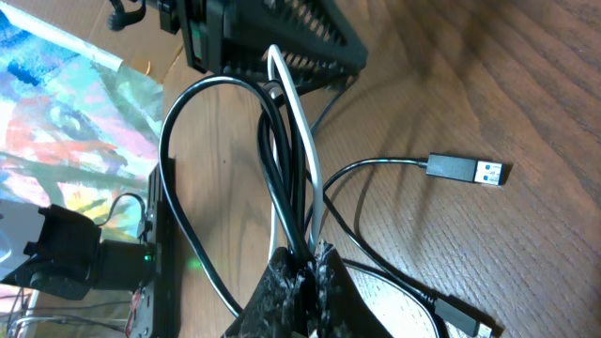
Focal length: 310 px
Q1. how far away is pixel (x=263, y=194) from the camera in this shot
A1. Looks like 12.7 in.

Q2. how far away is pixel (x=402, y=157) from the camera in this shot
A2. Looks like 8.4 in.

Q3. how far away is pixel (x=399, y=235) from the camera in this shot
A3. Looks like 7.8 in.

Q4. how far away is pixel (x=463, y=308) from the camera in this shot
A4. Looks like 6.3 in.

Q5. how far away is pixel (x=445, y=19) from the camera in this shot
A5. Looks like 8.8 in.

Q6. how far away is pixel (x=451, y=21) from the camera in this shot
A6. Looks like 8.7 in.

